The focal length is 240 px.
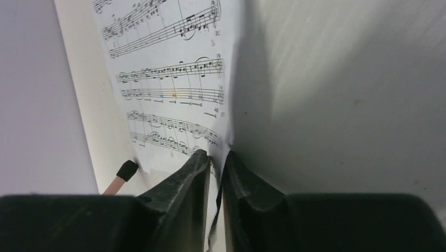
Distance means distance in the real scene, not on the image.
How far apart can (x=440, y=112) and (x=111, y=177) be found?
0.55 meters

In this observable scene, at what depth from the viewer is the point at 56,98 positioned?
0.47 metres

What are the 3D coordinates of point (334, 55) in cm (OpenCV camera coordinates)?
(3.9, -2.4, 8.3)

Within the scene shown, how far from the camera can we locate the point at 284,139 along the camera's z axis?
11.3cm

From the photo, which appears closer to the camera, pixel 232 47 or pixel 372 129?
pixel 372 129

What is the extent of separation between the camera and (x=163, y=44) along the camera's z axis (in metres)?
0.16

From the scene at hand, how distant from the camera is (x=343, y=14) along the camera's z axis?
0.252ft

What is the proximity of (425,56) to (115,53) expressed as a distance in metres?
0.24

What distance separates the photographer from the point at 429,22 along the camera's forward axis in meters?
0.06

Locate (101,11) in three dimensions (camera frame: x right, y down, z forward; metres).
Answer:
(-0.118, -0.111, 0.229)

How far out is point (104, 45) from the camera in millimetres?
254

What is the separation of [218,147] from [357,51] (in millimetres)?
98

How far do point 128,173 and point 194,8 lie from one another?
246mm

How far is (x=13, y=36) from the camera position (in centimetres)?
36.1

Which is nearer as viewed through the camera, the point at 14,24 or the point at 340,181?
the point at 340,181

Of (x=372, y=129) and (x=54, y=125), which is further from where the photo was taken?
(x=54, y=125)

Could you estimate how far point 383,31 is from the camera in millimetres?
71

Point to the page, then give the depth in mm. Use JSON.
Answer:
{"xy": [169, 75], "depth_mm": 171}
